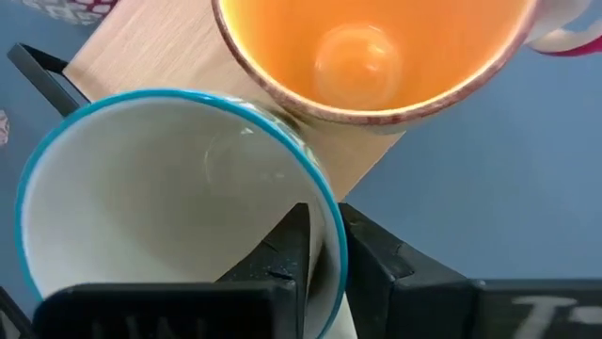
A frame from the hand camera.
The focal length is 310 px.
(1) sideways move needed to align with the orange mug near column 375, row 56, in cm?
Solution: Right: 3.4 centimetres.
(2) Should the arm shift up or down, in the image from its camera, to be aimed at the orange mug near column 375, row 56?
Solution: Up.
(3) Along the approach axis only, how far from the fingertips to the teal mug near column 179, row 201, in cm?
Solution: 2.8 centimetres.
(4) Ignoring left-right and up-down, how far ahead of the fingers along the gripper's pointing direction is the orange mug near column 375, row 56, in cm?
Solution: 9.6 centimetres.
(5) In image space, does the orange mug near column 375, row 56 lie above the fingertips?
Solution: Yes.
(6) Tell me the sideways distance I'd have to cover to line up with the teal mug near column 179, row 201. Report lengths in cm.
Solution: Left: 6.5 centimetres.
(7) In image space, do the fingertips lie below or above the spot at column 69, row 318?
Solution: Above.
